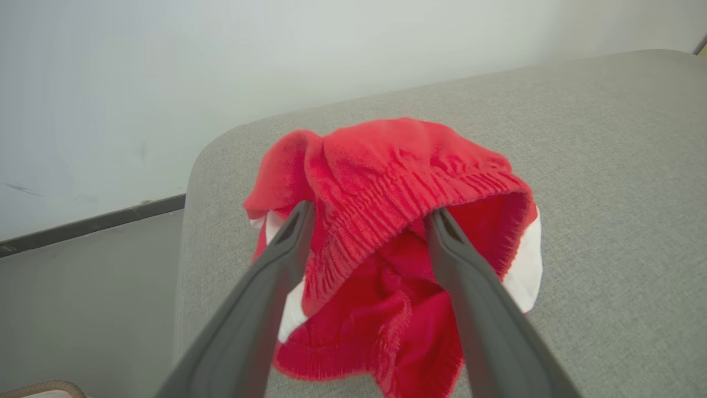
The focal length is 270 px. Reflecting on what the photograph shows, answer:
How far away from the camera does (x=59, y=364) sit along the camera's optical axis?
21.38 inches

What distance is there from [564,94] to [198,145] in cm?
70.7

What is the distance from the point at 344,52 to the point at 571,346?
61.5 cm

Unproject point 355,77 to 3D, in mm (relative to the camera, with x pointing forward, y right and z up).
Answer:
(623, 5, 322)

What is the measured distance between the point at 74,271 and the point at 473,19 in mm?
1168

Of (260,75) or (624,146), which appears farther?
(260,75)

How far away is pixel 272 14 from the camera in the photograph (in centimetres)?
48.7

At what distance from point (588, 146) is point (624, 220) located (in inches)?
4.26

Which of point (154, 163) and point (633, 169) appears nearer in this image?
point (633, 169)

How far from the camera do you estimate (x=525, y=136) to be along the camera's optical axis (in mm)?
322

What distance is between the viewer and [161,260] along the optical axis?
700mm

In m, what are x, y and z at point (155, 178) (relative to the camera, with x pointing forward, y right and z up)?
(0.652, -0.483, 0.094)

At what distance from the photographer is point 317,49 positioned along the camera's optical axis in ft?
1.825

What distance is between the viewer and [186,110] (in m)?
0.566

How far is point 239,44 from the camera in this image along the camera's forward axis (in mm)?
507

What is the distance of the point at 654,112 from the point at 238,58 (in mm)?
680

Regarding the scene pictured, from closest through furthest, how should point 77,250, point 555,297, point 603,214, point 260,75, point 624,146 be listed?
point 555,297 → point 603,214 → point 624,146 → point 260,75 → point 77,250

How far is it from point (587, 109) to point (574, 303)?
0.301 metres

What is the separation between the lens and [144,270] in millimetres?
683

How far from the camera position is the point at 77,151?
54.9 centimetres

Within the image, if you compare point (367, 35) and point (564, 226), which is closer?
point (564, 226)

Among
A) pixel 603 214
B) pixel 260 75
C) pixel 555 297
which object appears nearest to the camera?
pixel 555 297

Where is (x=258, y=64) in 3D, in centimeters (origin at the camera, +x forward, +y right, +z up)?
(54.4, -19.3, 30.8)
